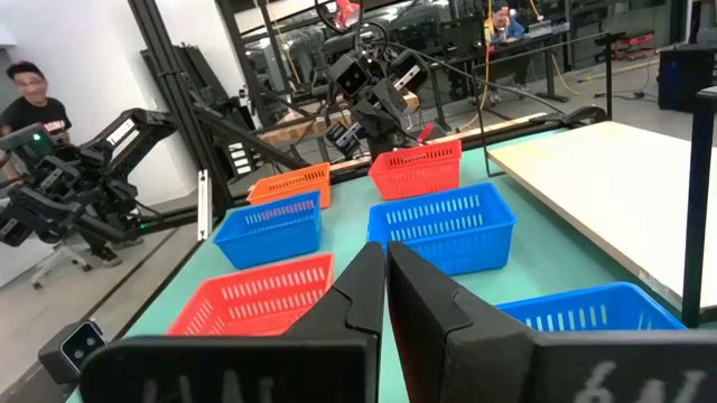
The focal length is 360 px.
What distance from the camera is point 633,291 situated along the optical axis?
0.227 metres

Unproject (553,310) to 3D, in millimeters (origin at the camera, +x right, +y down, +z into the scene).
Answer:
(128, 73, 237)

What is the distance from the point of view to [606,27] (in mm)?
3333

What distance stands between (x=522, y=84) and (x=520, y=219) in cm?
346.2

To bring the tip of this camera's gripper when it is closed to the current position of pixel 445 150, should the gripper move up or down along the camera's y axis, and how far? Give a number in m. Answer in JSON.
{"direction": "up", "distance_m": 0.094}

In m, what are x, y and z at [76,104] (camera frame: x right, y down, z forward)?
(-2.238, -0.746, 2.933)

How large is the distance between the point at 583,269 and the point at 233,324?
13.73 inches

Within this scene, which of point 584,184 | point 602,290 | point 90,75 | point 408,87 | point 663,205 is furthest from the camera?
point 90,75

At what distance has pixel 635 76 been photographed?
10.672ft

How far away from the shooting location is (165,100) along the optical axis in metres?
0.697

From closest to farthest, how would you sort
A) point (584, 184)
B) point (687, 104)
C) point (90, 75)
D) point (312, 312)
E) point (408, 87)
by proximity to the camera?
point (312, 312)
point (584, 184)
point (408, 87)
point (687, 104)
point (90, 75)

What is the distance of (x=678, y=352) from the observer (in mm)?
36

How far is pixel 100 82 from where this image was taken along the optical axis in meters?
2.892

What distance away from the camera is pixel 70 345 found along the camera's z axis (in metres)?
0.368

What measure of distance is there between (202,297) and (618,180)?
45.7cm

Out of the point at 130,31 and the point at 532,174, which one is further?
the point at 130,31

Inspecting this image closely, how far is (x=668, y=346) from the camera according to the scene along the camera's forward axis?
0.036 m

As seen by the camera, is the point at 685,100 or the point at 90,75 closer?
the point at 685,100

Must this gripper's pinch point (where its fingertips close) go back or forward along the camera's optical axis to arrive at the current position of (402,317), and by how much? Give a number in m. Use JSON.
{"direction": "back", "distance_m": 0.025}

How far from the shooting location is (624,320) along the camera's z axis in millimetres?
231

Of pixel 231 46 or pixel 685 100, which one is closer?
pixel 685 100

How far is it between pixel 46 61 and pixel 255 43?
159.2 centimetres

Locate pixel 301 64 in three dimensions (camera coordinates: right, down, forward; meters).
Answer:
(-0.474, -1.179, 3.257)

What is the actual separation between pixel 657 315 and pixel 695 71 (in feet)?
9.868

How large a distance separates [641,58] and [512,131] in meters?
3.703

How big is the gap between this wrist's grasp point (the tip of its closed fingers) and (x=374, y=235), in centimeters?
32.4

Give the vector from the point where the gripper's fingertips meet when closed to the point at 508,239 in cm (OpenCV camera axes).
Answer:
(13.8, 2.2, 24.8)
